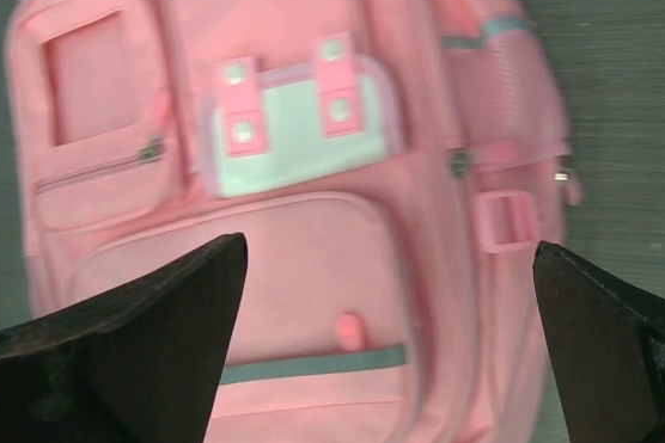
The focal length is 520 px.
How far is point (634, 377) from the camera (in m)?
0.088
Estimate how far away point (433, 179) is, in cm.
27.4
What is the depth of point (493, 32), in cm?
29.6
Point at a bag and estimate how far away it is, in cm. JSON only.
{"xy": [293, 192], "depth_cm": 28.9}
